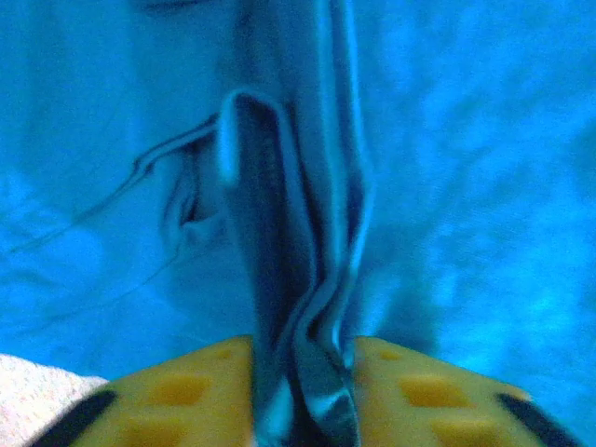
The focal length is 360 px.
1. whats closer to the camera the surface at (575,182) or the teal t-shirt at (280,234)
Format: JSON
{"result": "surface at (575,182)"}
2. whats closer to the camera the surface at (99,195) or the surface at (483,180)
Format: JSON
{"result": "surface at (483,180)"}
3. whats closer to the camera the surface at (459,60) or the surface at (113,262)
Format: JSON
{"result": "surface at (459,60)"}
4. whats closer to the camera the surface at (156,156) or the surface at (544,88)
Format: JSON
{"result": "surface at (544,88)"}
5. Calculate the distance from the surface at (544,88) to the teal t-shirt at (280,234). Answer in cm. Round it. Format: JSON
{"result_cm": 7}
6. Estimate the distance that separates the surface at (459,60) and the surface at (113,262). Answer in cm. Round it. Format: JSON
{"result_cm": 15}
